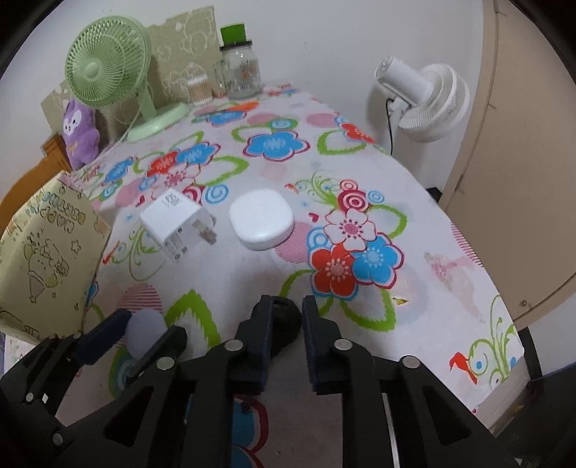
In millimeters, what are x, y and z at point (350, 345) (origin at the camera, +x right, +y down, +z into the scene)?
(24, 37, 75)

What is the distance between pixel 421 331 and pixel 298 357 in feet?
0.257

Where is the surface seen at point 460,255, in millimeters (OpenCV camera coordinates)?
(141, 8, 139)

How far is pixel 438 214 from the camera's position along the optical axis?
0.543 ft

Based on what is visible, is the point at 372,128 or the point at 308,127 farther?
the point at 372,128

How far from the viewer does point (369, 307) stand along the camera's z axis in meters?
0.128

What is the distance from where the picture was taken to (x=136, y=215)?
20.6 centimetres

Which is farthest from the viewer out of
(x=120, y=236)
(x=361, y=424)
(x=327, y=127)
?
(x=327, y=127)

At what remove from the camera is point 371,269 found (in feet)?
0.470

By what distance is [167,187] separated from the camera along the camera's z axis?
22.7 cm

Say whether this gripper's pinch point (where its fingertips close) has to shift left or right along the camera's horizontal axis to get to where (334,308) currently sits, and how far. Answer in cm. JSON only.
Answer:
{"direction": "right", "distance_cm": 2.9}

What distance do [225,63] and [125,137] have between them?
0.321 metres

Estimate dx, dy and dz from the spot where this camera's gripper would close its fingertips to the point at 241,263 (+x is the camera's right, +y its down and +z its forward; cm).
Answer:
(-3.4, -2.4, 2.8)

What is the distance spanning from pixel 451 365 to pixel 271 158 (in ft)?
0.828

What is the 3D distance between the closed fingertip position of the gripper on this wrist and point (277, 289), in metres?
0.017

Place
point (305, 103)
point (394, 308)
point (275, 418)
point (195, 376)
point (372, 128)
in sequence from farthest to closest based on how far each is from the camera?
point (372, 128) → point (305, 103) → point (394, 308) → point (275, 418) → point (195, 376)

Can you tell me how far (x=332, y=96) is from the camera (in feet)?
1.871

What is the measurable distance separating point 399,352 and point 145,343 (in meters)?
0.159

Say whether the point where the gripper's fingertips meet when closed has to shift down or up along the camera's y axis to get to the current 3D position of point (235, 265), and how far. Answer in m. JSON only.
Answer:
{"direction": "up", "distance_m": 0.023}

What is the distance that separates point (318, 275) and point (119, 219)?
235 millimetres

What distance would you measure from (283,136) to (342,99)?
19.43 inches

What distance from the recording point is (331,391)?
6.6 centimetres

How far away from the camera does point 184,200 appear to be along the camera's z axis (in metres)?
0.167

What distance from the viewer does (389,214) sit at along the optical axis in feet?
0.558

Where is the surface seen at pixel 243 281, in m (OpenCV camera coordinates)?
(-0.029, 0.024, 0.148)

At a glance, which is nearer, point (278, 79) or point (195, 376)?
point (195, 376)

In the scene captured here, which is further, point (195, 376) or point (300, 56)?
point (300, 56)
